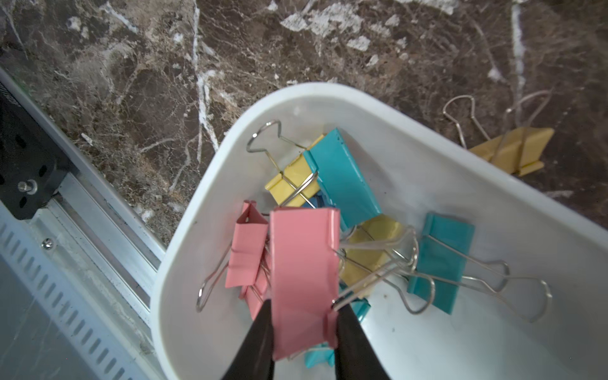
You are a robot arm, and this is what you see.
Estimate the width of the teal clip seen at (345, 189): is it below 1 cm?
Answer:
No
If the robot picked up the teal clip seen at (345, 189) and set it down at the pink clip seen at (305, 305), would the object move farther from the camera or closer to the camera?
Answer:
Closer
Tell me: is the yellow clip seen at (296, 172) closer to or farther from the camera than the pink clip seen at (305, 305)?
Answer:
Farther
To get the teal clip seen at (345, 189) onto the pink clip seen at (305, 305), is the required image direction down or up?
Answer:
Down
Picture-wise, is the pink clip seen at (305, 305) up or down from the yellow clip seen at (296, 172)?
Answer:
Down
